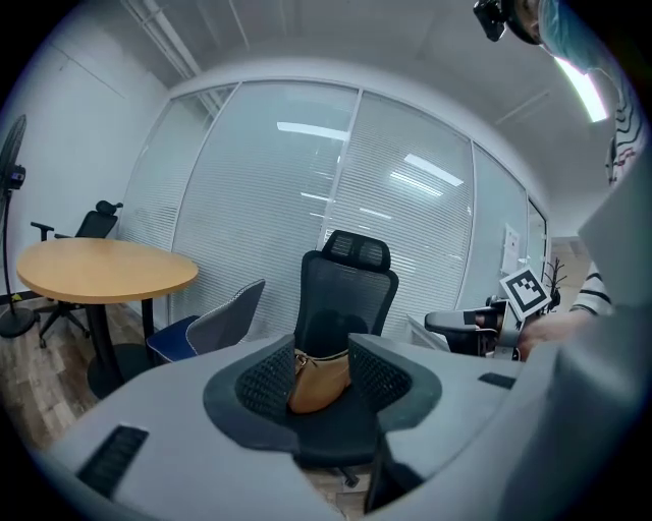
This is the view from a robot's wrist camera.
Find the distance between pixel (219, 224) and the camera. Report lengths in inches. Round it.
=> 35 in
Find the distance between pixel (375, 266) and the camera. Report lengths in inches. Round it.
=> 31 in
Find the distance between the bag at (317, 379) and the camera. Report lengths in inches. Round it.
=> 17 in
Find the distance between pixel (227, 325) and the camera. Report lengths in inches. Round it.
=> 18 in
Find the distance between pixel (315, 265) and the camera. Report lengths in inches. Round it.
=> 31 in
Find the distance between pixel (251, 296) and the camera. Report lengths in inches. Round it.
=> 24 in
